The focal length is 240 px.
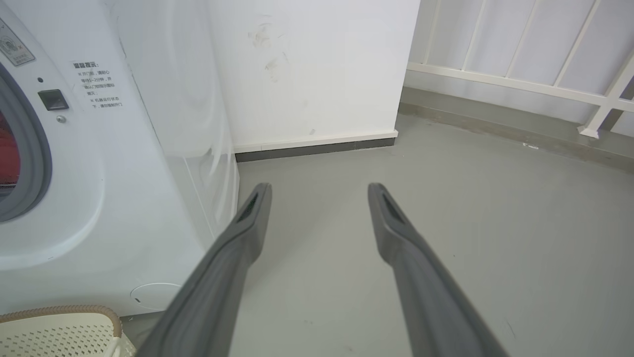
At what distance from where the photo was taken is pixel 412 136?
1.153 m

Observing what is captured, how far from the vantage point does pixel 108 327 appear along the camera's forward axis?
40.6cm

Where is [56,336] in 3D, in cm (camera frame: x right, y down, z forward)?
(-47.7, 29.6, 41.7)

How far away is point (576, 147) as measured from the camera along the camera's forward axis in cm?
97.9

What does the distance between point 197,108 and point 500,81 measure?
150.0cm

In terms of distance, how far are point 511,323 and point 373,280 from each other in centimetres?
29.8

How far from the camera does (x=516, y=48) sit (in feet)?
3.843

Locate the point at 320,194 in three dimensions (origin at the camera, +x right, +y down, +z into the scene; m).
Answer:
(0.017, 0.064, 0.852)

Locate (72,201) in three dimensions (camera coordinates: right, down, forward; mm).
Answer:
(-349, 37, 339)

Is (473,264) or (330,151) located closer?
(473,264)

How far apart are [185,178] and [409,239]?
37.0 cm

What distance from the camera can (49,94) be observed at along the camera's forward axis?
0.256m

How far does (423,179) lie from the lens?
2.959 ft

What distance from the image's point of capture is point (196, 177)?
1.379 feet

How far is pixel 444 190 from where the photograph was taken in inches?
33.39

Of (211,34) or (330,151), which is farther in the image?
(330,151)

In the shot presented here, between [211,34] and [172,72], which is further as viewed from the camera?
[211,34]

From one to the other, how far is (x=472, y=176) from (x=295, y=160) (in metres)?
0.679

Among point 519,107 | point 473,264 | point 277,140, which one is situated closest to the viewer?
point 473,264

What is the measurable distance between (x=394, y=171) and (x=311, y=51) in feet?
1.717

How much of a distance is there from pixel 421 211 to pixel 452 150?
439mm

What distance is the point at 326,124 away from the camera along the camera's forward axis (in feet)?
3.213

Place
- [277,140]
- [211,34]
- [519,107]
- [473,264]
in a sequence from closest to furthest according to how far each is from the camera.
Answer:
[473,264] → [211,34] → [277,140] → [519,107]
